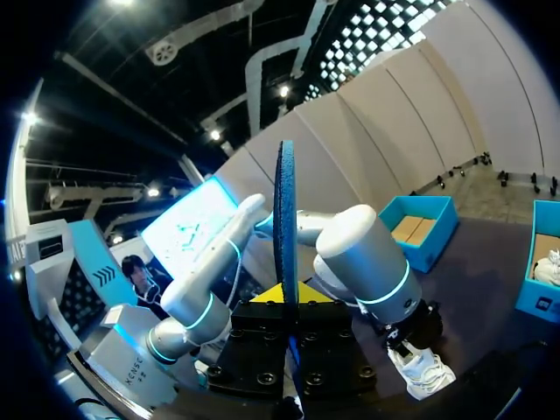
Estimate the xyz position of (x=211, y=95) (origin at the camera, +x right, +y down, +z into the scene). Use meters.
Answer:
(-2.104, -3.093, 3.692)

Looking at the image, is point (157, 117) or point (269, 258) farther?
point (157, 117)

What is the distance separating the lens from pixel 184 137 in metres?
4.26

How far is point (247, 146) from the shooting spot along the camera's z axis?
1934 mm

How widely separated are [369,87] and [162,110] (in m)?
4.34

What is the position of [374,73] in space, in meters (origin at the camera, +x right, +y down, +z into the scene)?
(1.075, -1.882, 1.716)

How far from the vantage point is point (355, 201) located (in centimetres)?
200.6

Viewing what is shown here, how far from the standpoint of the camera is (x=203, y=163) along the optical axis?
5.11 m

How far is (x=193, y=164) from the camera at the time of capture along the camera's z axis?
4.80m

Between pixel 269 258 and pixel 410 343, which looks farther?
pixel 269 258

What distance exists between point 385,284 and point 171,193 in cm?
605.8

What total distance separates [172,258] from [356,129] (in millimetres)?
2567

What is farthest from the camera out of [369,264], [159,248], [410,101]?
[410,101]

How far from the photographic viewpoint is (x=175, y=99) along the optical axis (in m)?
3.04

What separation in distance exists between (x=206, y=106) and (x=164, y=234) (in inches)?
158.98

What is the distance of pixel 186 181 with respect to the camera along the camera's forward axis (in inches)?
195.42

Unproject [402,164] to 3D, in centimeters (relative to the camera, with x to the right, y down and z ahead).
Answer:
(152.3, -71.0, 215.2)

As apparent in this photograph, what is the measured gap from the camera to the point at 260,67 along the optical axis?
11.711 feet

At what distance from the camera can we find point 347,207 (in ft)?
6.66

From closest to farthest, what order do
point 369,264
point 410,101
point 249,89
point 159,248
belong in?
point 369,264 → point 159,248 → point 410,101 → point 249,89

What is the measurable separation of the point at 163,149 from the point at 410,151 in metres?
5.59

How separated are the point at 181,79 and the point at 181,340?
462.2cm
